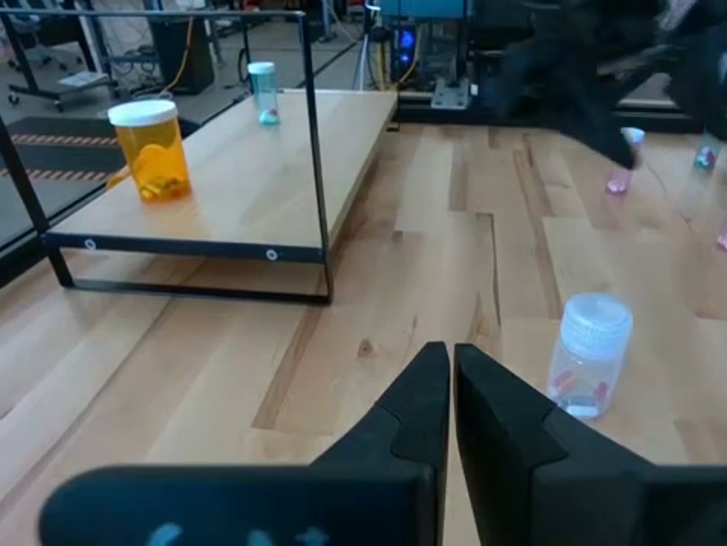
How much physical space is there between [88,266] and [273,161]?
16.5 centimetres

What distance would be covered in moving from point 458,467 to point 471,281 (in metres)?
0.14

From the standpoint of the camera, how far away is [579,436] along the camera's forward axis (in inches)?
2.44

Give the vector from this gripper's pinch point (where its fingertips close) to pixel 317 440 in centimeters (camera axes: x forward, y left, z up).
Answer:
(13.0, 4.2, -6.1)

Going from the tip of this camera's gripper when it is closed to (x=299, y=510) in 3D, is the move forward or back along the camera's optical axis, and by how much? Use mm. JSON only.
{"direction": "back", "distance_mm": 73}

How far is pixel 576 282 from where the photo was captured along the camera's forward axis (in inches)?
12.53

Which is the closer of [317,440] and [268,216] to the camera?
[317,440]

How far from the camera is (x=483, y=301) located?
1.010ft

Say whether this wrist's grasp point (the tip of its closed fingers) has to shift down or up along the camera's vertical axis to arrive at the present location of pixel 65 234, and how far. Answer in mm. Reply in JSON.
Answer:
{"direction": "up", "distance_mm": 46}

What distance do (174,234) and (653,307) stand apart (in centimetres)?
31.6

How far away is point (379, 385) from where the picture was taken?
0.857 feet

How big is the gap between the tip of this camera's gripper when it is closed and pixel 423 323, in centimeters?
18.8

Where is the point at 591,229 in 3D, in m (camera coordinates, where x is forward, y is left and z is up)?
(0.369, -0.178, 0.034)

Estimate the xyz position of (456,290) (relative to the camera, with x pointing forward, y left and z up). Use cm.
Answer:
(31.8, -6.1, -1.1)

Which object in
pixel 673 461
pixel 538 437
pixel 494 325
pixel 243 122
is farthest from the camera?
pixel 243 122

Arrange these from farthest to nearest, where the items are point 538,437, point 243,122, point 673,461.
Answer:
point 243,122 > point 673,461 > point 538,437

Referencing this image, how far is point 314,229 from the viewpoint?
340mm

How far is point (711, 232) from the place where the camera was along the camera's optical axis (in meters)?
0.36

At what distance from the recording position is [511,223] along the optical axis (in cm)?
38.2

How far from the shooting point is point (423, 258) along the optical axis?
1.137 feet

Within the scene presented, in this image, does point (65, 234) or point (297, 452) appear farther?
point (65, 234)

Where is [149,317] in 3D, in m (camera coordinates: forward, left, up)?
(0.316, 0.132, -0.028)

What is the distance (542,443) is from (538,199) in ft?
1.26

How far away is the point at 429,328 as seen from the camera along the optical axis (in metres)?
0.29

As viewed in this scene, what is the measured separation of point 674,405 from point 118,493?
27.4cm

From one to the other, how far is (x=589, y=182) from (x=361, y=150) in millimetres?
215
